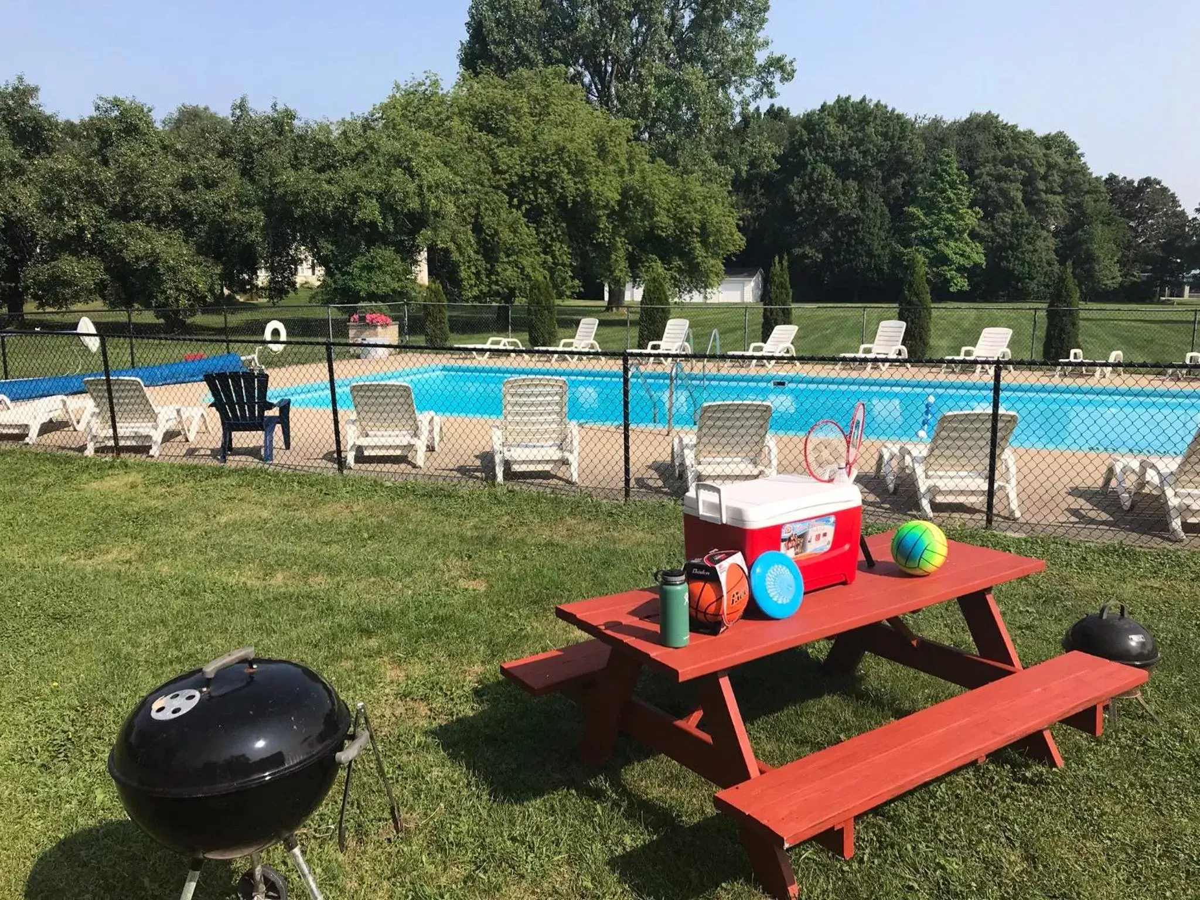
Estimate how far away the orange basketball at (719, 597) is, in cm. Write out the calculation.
Opposite edges: (732, 564), (731, 625)
Real size ~ 20.2 cm
Size in pixels = sqrt((732 - 731)**2 + (625 - 564)**2) = 61 px
Focal length ~ 890 px
Distance = focal length * real size / size in pixels = 890 * 20.2 / 61 = 294.7 cm
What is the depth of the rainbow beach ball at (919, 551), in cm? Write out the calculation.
Opposite edges: (890, 548), (948, 548)
Real size ~ 23.3 cm
Size in pixels = 948 - 890 = 58 px
Distance = focal length * real size / size in pixels = 890 * 23.3 / 58 = 357.5 cm
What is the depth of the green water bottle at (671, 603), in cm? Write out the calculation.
Opposite edges: (671, 569), (675, 648)
Real size ~ 25.7 cm
Size in pixels = sqrt((675 - 671)**2 + (648 - 569)**2) = 79 px
Distance = focal length * real size / size in pixels = 890 * 25.7 / 79 = 289.5 cm
